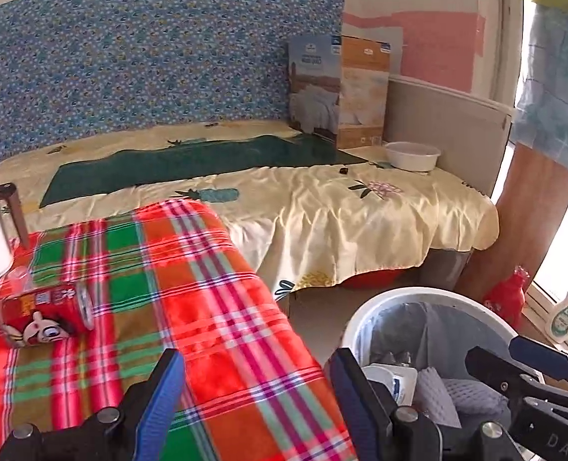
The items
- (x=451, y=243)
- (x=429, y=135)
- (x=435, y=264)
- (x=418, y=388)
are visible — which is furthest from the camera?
(x=429, y=135)

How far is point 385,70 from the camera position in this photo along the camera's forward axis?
1212mm

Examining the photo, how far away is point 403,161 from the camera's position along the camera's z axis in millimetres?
1113

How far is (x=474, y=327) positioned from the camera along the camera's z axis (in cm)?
31.9

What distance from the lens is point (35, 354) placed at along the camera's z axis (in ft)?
0.644

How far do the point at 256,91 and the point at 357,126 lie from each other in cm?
53.5

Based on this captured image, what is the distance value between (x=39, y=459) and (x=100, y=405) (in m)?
0.170

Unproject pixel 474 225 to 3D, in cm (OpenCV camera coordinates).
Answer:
(60.6, -3.5, 85.2)

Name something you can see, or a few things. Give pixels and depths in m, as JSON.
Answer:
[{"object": "plaid-covered table", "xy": [213, 324], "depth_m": 0.263}, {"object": "red cartoon can", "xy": [45, 317], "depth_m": 0.195}]

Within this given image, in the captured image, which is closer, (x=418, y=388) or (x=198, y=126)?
(x=418, y=388)

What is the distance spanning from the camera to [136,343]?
231 millimetres

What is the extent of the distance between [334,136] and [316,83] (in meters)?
0.263

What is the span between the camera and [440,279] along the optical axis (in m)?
1.053

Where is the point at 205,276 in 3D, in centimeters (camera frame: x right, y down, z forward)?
(-8.5, 4.9, 32.6)

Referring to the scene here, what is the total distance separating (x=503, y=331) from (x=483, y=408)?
9.6cm

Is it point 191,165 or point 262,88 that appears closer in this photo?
point 191,165

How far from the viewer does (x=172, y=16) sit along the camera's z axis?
3.597ft

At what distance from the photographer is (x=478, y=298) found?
105.4 centimetres
